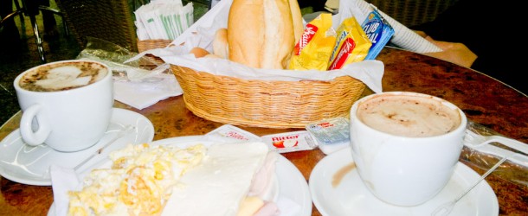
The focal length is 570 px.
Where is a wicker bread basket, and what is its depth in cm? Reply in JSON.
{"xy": [260, 97], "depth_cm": 61.5}
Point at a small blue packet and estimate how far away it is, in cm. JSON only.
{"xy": [376, 33], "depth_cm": 64.5}
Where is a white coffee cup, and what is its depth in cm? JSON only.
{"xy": [403, 148], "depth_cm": 46.0}
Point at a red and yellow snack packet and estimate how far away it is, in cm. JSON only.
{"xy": [314, 45], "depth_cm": 68.7}
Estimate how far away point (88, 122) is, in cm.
57.9
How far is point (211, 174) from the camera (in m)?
0.474
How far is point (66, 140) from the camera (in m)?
0.575
